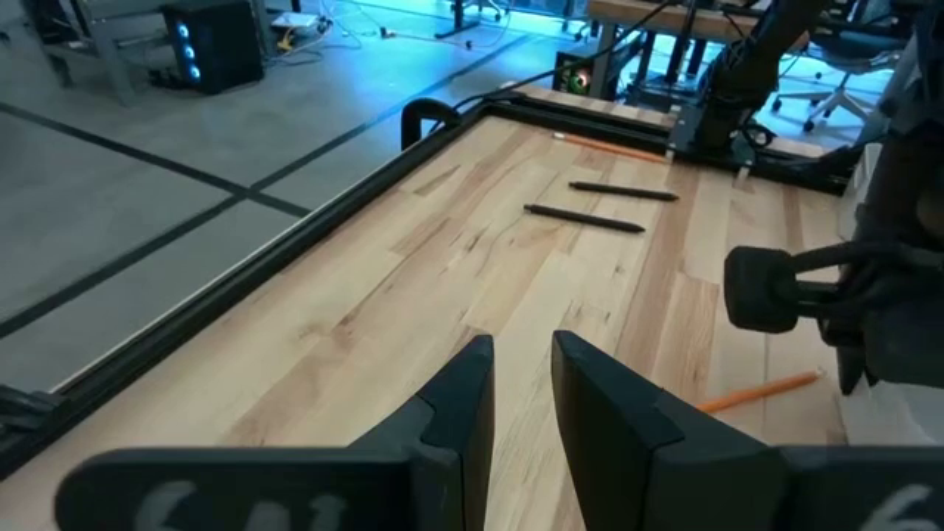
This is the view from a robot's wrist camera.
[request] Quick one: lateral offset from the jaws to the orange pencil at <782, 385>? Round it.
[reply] Right: 24 cm
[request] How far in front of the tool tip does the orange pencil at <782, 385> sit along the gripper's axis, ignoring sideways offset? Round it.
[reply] 24 cm
